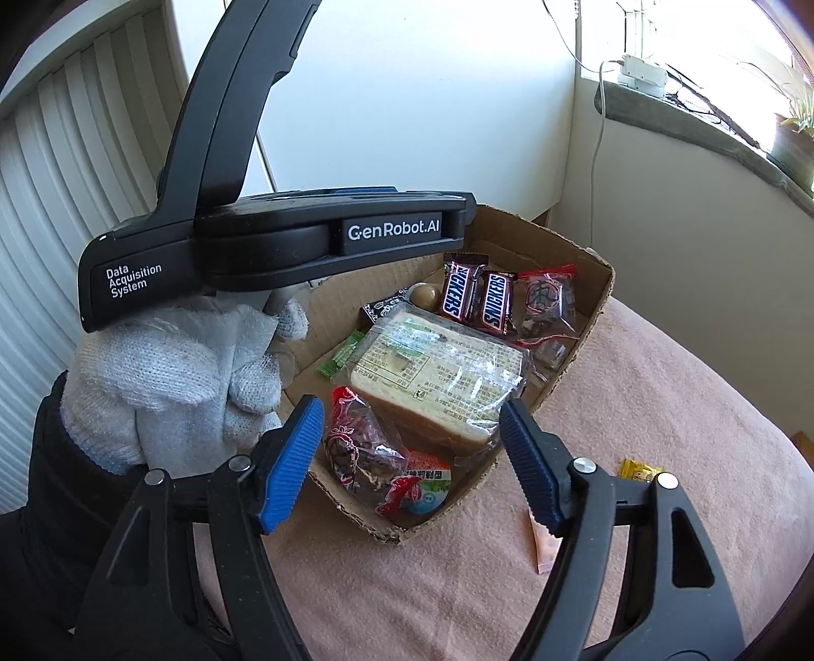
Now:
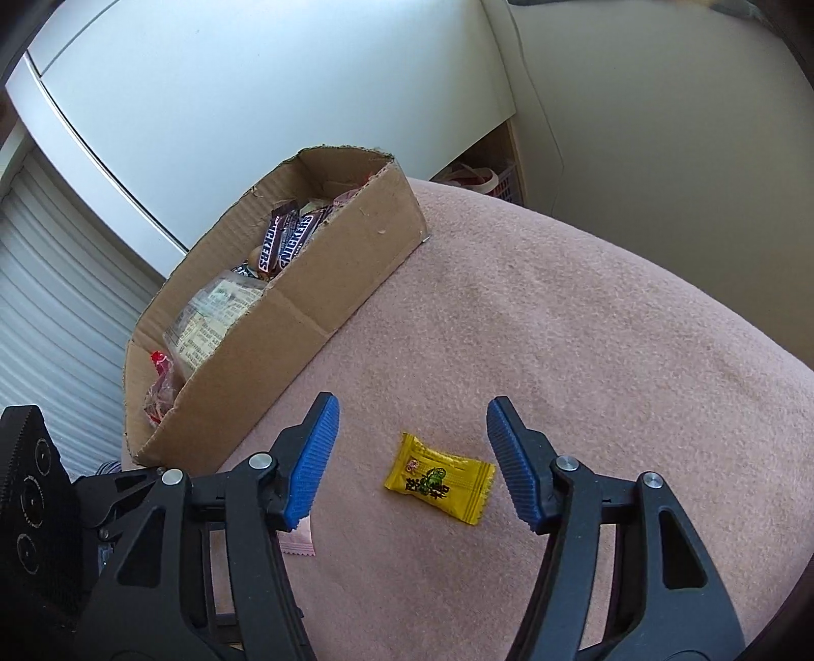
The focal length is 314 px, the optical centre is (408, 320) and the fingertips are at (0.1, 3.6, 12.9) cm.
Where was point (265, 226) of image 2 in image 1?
[426, 264]
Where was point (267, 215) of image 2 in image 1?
[434, 256]
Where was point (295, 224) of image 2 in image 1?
[486, 280]
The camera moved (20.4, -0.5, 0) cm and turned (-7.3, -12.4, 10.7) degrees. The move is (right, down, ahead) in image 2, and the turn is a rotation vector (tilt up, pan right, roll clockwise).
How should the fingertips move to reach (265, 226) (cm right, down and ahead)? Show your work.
In image 1: (426, 264)
Lens distortion: too large to triangulate
Depth ≈ 27.9 cm
Right of the camera ≈ -14.2 cm
Down from the camera ≈ -9.4 cm
Offset = (right, down, depth) − fingertips = (-14.2, -9.4, 27.9) − (0.1, 3.6, 12.9) = (-14.3, -13.0, 15.0) cm
Is that point where the fingertips would close? no
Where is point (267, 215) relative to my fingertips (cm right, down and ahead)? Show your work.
In image 1: (434, 256)
Lens distortion: too large to triangulate
Depth ≈ 27.6 cm
Right of the camera ≈ -13.9 cm
Down from the camera ≈ -10.4 cm
Offset = (right, down, depth) − fingertips = (-13.9, -10.4, 27.6) − (0.1, 3.6, 12.9) = (-14.0, -14.0, 14.7) cm
Is that point where the fingertips would close? no
